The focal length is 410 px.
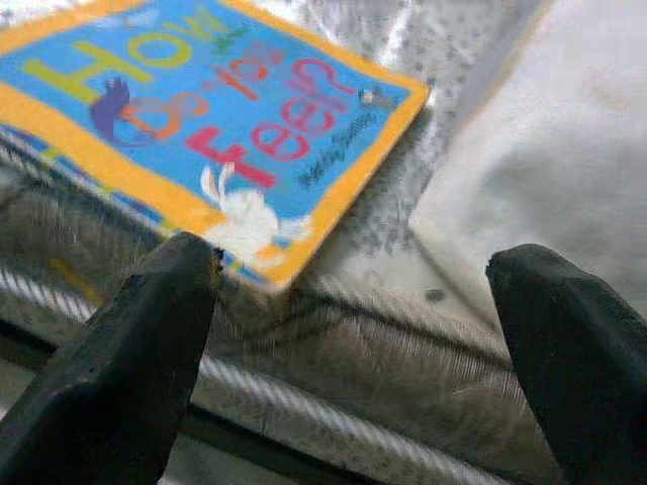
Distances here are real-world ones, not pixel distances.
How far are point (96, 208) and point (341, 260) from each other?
0.099 m

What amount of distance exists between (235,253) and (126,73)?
11.7 cm

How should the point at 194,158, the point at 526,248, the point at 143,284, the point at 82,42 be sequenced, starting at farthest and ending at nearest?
the point at 82,42, the point at 194,158, the point at 526,248, the point at 143,284

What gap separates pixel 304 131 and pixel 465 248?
9.3cm

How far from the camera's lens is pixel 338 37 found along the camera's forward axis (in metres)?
0.275

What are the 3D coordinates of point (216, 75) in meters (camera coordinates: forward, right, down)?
(0.212, -0.056, -0.084)

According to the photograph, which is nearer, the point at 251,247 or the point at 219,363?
the point at 251,247

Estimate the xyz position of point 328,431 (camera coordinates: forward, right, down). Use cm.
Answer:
(19.4, 0.1, 9.1)

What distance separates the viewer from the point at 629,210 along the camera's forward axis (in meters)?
0.127

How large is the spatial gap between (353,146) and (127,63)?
0.390 ft

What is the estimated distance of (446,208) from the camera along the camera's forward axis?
0.164 m

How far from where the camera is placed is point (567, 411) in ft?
0.235

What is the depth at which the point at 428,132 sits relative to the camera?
0.231m

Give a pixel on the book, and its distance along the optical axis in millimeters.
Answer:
[211, 120], 189 millimeters

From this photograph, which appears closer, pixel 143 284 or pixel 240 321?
pixel 143 284

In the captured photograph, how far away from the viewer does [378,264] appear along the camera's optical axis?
169 mm

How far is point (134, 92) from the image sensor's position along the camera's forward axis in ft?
0.629

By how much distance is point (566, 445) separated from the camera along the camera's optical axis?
0.073 m
